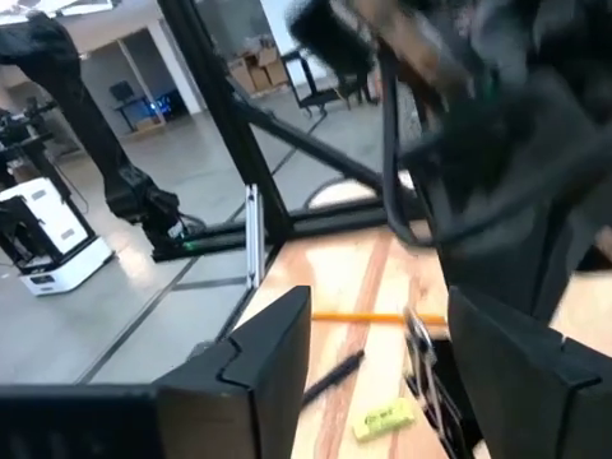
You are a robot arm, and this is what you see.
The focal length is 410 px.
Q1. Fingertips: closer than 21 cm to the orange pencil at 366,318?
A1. no

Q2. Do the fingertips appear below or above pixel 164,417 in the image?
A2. above

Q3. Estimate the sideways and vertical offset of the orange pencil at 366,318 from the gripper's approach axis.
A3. right by 1.9 cm / down by 18.7 cm

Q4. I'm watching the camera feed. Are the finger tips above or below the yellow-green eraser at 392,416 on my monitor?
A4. above

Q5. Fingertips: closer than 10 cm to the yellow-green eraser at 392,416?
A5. no

